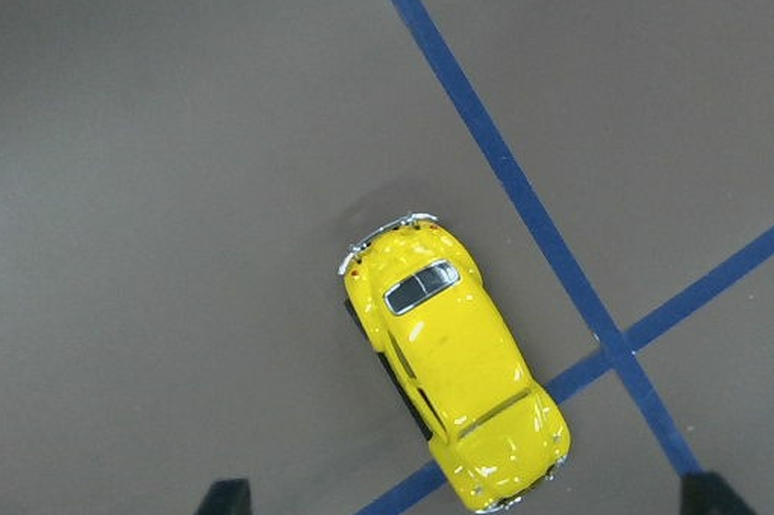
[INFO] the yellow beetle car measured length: 4.2 inches
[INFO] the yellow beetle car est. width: 1.7 inches
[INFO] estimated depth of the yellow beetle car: 9.5 inches
